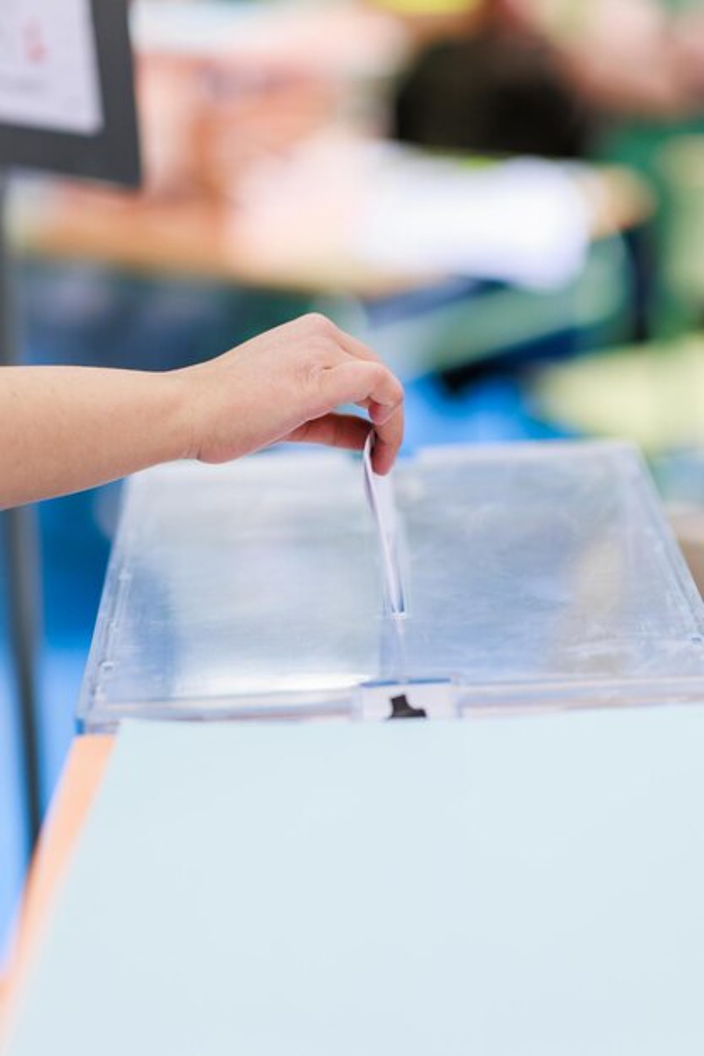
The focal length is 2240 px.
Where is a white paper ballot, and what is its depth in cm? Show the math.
Position in the image: (385, 528)
Edges: (370, 432), (399, 614)
Span in pixels = √((399 - 370)² + (614 - 432)²) = 184 px
Real span ≈ 10.8 cm
Distance = focal length × real span / span in pixels = 2240 × 10.8 / 184 = 131.5 cm
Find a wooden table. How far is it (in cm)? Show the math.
Position in the image: (252, 238)
Edges: (19, 238), (647, 218)
Span in pixels = √((647 - 19)² + (238 - 218)²) = 628 px
Real span ≈ 101.7 cm
Distance = focal length × real span / span in pixels = 2240 × 101.7 / 628 = 362.8 cm
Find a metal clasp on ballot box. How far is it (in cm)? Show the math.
Position in the image: (407, 700)
Edges: (355, 702), (458, 699)
Span in pixels = √((458 - 355)² + (702 - 699)²) = 103 px
Real span ≈ 5.5 cm
Distance = focal length × real span / span in pixels = 2240 × 5.5 / 103 = 119.6 cm
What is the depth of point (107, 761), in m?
1.170
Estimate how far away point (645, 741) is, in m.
1.169
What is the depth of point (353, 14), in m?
4.292
